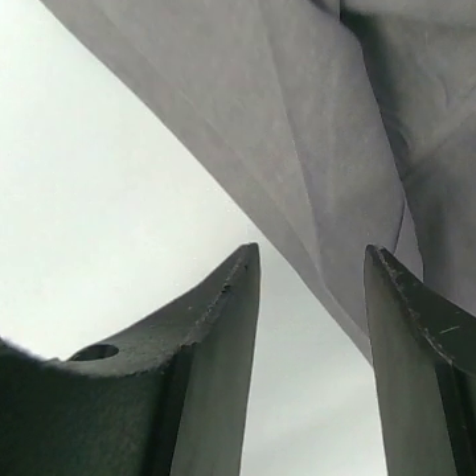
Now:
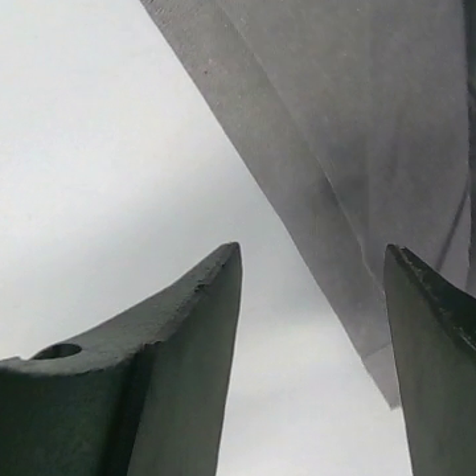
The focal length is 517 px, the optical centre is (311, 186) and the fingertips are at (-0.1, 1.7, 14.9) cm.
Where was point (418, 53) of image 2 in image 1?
[327, 112]
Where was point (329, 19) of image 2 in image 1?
[261, 101]
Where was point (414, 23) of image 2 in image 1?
[317, 91]
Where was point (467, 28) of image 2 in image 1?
[373, 81]
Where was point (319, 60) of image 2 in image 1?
[263, 132]
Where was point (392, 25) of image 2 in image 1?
[300, 97]
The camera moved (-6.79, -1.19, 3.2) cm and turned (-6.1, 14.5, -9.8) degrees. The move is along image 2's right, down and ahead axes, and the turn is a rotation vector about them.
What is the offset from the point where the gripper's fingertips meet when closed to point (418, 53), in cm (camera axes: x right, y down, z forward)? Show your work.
Same point in image 1: (327, 112)
Lens distortion: small
With the camera's turn undone = (327, 112) rotated by (6.1, -14.5, 9.8) degrees = (212, 45)
Disparity in x = 212 − 418 = -206 px
Pixels from centre = 212 − 311 = -99 px
Depth = (focal length × move right − pixels from centre × move ahead) ÷ disparity = (517 × (-6.79) − (-99) × 3.2) ÷ (-206) = (-3510.43 − (-316.8)) ÷ (-206) = -3193.63 ÷ (-206) = 15.5 cm
Right of the camera = (x − centre x) × depth ÷ focal length = (418 − 311) × 15.5 ÷ 517 = 3.2 cm
Down from the camera = (y − centre y) × depth ÷ focal length = (53 − 186) × 15.5 ÷ 517 = -4.0 cm
Offset = (right, down, depth) − fingertips = (3.2, -4.0, 15.5) − (-0.1, 1.7, 14.9) = (3.3, -5.7, 0.6) cm
Would the fingertips close on that exact spot? no
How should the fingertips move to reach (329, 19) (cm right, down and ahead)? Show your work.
Same point in image 1: (261, 101)
Lens distortion: small
With the camera's turn undone = (261, 101) rotated by (6.1, -14.5, 9.8) degrees = (142, 17)
Disparity in x = 142 − 329 = -187 px
Pixels from centre = 142 − 311 = -169 px
Depth = (focal length × move right − pixels from centre × move ahead) ÷ disparity = (517 × (-6.79) − (-169) × 3.2) ÷ (-187) = (-3510.43 − (-540.8)) ÷ (-187) = -2969.63 ÷ (-187) = 15.9 cm
Right of the camera = (x − centre x) × depth ÷ focal length = (329 − 311) × 15.9 ÷ 517 = 0.6 cm
Down from the camera = (y − centre y) × depth ÷ focal length = (19 − 186) × 15.9 ÷ 517 = -5.1 cm
Offset = (right, down, depth) − fingertips = (0.6, -5.1, 15.9) − (-0.1, 1.7, 14.9) = (0.7, -6.8, 1.0) cm
Would the fingertips close on that exact spot? no
